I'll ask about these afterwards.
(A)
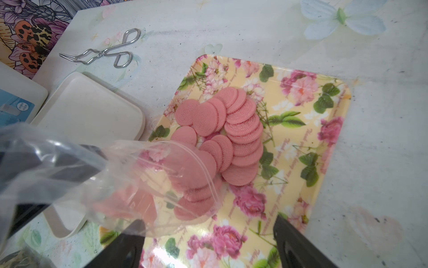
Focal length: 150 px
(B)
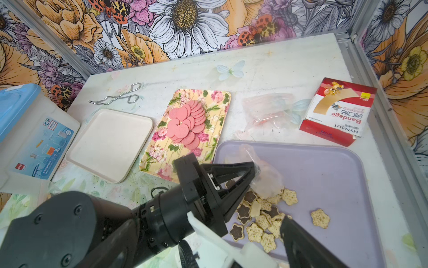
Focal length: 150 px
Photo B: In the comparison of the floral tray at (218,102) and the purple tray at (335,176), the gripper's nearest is the purple tray.
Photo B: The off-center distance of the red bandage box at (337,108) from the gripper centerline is 28.3 cm to the right.
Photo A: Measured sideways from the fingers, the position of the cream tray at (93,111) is 24.8 cm to the left.
